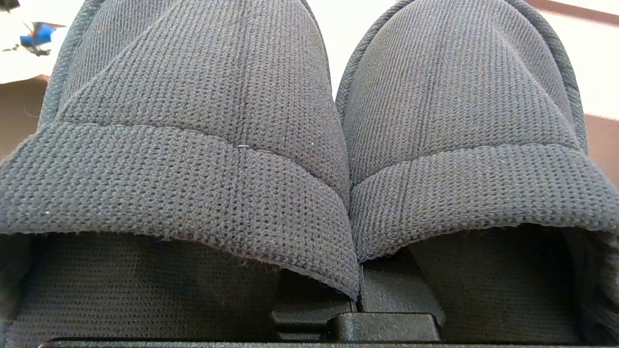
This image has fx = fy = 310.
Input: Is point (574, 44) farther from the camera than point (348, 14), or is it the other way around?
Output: Point (348, 14).
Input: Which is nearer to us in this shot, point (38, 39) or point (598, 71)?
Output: Point (598, 71).
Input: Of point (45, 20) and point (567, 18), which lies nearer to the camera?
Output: Point (567, 18).
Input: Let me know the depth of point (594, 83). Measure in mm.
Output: 573 mm.
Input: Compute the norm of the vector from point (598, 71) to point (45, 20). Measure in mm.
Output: 1327 mm.
